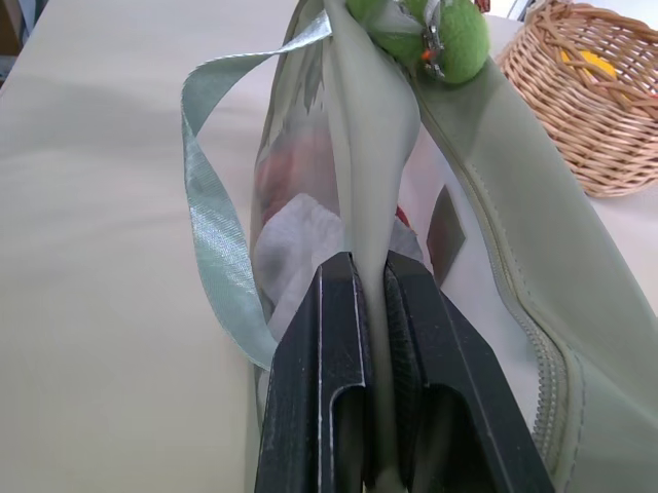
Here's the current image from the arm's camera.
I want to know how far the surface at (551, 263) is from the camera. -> The surface at (551, 263) lies at roughly 0.094 m from the camera.
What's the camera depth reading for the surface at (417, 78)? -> The image puts the surface at (417, 78) at a depth of 0.131 m.
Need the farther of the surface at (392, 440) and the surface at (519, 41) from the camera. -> Between the surface at (392, 440) and the surface at (519, 41), the one lying at greater depth is the surface at (519, 41).
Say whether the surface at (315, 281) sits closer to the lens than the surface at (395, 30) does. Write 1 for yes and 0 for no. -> 1
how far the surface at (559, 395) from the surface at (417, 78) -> The segment joining the surface at (559, 395) and the surface at (417, 78) has a length of 0.101 m.
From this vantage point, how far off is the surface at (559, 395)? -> The image puts the surface at (559, 395) at a depth of 0.073 m.
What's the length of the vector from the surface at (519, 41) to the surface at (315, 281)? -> A string stretched from the surface at (519, 41) to the surface at (315, 281) would measure 0.421 m.
